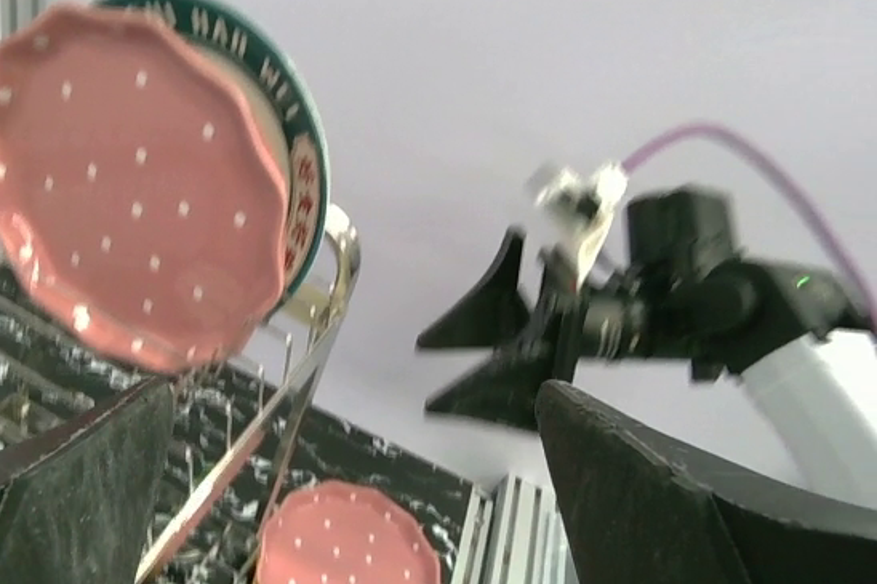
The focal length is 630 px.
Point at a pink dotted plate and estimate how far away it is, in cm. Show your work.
Pixel: (132, 181)
Endpoints: (45, 13), (213, 357)
Size in pixels = sqrt((213 - 45)**2 + (357 - 13)**2) = 383 px
Real size ~ 19.3 cm
Depth = focal length * real size / size in pixels = 630 * 19.3 / 383 = 31.7 cm
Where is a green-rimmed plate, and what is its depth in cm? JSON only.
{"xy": [234, 44], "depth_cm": 33.4}
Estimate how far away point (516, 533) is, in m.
0.769
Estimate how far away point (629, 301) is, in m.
0.423
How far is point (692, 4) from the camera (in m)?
0.504
